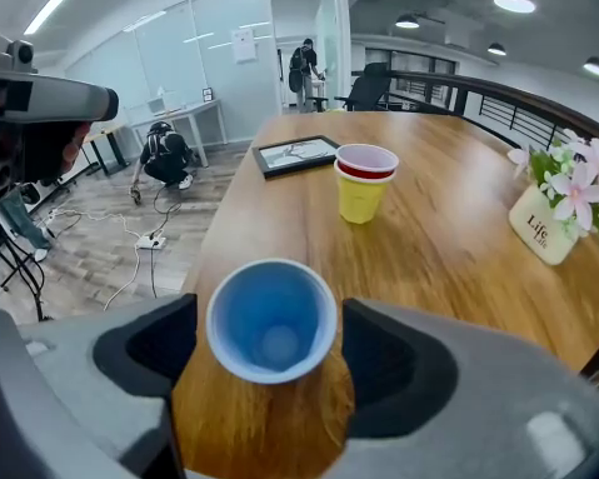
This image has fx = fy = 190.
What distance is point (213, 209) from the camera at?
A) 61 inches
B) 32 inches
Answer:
A
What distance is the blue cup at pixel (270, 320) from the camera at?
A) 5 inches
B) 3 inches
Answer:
A
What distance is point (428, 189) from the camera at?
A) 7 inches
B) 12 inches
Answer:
B
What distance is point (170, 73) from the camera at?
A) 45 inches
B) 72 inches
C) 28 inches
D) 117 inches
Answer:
B
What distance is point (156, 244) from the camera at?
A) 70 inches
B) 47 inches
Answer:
B
